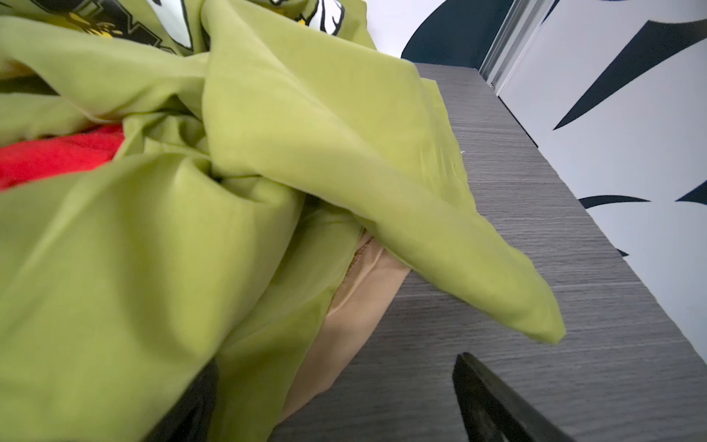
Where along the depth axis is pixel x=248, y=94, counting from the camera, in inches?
3.3 in
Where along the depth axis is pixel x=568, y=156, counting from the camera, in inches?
12.1 in
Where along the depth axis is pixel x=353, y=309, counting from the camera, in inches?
5.6 in
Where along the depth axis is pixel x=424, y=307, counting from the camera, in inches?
6.0 in
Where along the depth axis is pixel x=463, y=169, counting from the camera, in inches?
9.0 in
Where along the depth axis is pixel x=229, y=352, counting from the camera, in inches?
4.2 in
